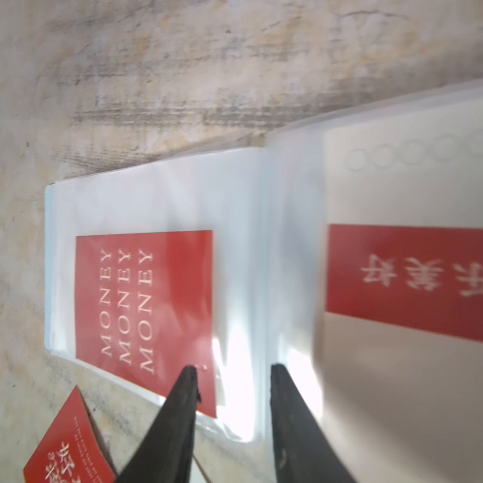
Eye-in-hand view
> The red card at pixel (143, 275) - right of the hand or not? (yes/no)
No.
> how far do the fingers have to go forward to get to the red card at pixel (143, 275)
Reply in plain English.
Moving straight along its axis, the tool tip reaches the level of the red card at pixel (143, 275) after 7.3 centimeters.
